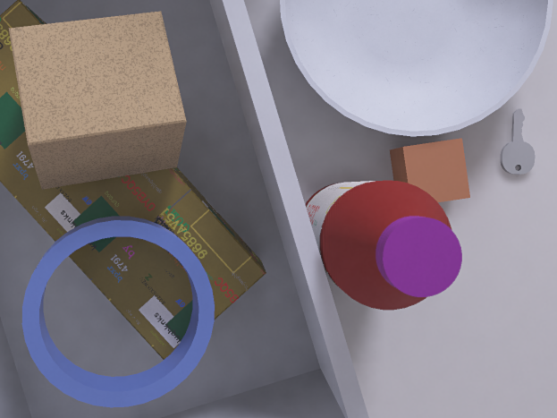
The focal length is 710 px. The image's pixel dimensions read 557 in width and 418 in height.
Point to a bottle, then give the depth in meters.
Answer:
(384, 243), 0.270 meters

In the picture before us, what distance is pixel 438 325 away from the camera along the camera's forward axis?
0.459 meters

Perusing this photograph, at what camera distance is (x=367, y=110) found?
430 mm

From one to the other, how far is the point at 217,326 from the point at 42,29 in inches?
8.38

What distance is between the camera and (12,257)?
43.6cm

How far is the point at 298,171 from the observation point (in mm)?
450

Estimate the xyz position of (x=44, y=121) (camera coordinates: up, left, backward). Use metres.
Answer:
(0.038, 0.101, -0.302)

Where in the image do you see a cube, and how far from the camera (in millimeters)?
(434, 168), 420 millimeters

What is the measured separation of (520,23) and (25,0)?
30.1cm

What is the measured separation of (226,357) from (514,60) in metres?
0.251

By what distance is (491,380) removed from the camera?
1.516 ft

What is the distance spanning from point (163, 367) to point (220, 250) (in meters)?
0.067

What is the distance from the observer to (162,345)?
0.376 meters

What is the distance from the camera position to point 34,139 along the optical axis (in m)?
0.299

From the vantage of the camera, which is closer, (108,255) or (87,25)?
(87,25)

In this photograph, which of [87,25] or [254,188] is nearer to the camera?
[87,25]

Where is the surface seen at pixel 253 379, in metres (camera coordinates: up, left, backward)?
(-0.107, 0.016, -0.449)

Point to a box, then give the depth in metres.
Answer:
(98, 98), 0.311 metres

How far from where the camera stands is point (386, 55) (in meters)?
0.447
